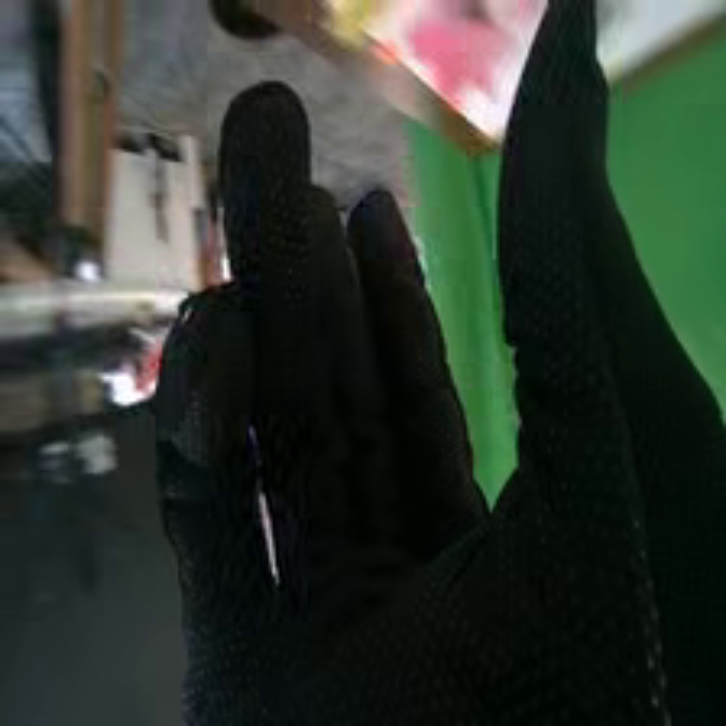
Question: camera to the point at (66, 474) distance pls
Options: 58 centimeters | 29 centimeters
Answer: 58 centimeters

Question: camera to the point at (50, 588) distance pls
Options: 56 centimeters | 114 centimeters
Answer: 56 centimeters

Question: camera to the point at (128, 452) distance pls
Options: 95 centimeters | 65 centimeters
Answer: 65 centimeters

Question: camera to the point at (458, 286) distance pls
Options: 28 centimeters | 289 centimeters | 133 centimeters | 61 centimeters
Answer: 133 centimeters

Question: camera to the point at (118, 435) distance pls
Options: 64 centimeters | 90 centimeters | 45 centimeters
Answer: 64 centimeters

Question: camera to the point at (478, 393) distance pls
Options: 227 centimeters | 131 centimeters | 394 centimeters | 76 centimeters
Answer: 131 centimeters

